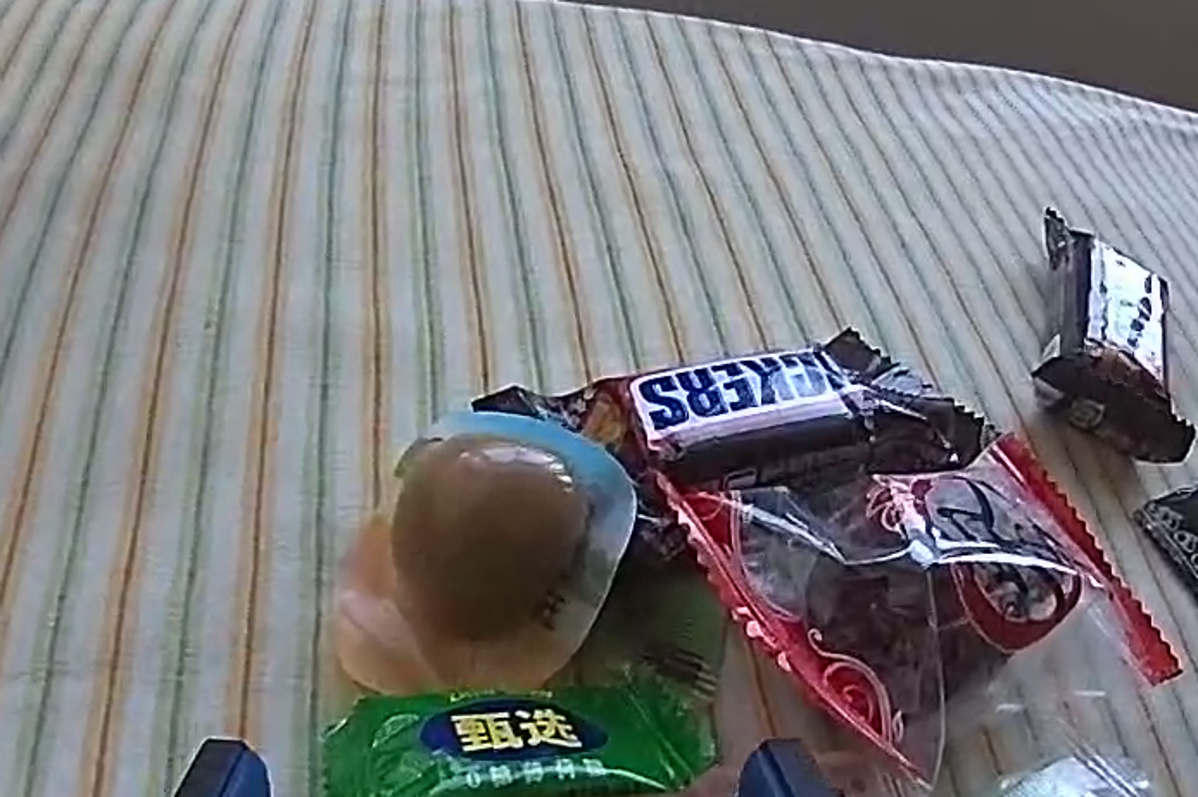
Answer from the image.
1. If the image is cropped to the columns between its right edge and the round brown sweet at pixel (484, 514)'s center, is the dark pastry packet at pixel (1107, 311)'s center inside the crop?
yes
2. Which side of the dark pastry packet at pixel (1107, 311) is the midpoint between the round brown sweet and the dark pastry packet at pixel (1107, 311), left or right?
left
